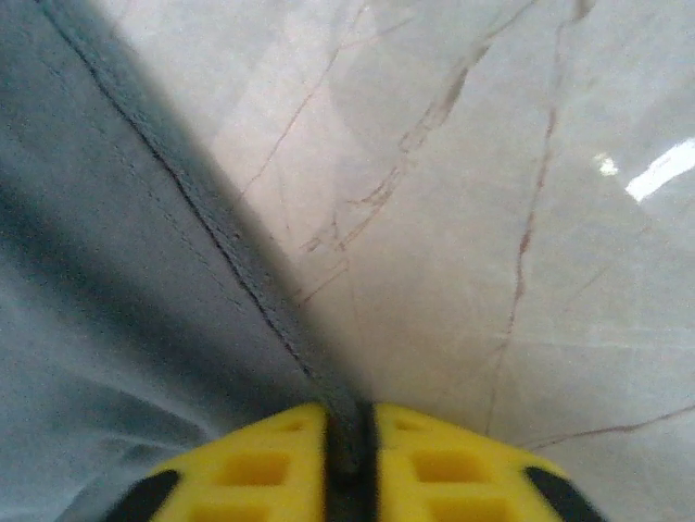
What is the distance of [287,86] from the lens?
65 mm

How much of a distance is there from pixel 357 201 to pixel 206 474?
48mm

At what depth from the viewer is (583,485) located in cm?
8.5

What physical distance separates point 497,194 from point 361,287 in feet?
0.09

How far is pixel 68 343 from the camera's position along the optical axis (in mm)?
92

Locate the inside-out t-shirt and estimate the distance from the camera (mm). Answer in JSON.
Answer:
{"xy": [98, 272], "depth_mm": 86}

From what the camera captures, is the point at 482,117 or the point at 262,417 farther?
the point at 262,417

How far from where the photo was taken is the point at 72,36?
70mm

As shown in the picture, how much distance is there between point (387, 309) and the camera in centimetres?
7.8

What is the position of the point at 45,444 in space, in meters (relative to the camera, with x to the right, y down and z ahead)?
(-0.081, 0.049, 0.115)

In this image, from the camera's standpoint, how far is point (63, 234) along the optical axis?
0.276 feet

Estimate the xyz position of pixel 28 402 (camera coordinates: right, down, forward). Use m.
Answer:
(-0.081, 0.036, 0.110)

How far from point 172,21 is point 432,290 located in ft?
0.20

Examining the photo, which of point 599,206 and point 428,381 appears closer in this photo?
point 599,206

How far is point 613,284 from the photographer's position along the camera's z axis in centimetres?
6.6

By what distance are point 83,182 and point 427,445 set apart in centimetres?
7.8

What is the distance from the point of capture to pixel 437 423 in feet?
0.25
